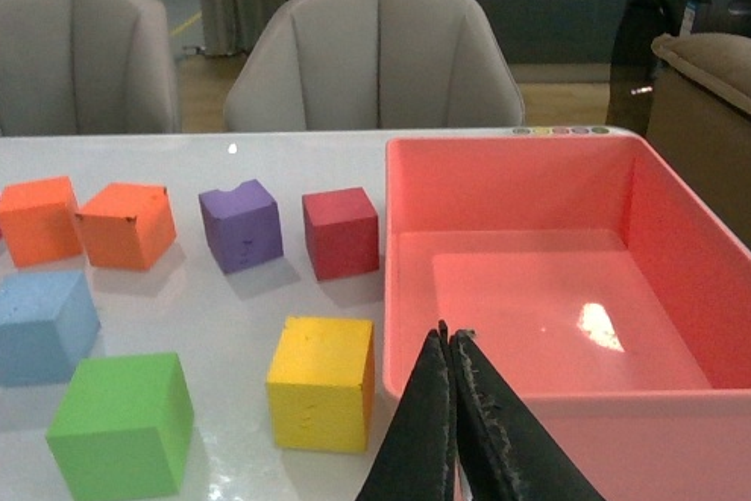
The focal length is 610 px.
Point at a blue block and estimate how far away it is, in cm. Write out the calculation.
Position in the image: (35, 328)
Edge pixels: (32, 274), (40, 383)
Span in the image = √((40 - 32)² + (383 - 274)²) = 109 px
Actual span ≈ 8.3 cm
Depth = focal length · actual span / span in the image = 610 · 8.3 / 109 = 46.4 cm
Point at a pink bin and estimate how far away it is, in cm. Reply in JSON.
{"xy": [675, 371], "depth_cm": 44.8}
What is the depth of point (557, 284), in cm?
54.5
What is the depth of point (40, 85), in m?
1.043
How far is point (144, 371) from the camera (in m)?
0.374
